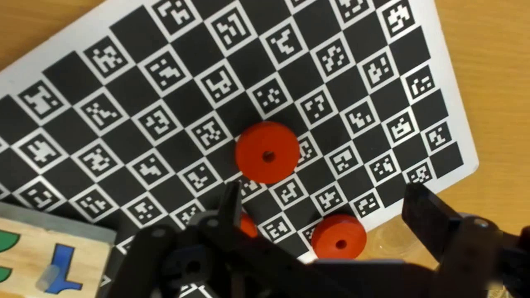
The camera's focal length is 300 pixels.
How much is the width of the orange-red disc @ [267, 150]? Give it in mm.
~36 millimeters.
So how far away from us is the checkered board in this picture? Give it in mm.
~159 millimeters.
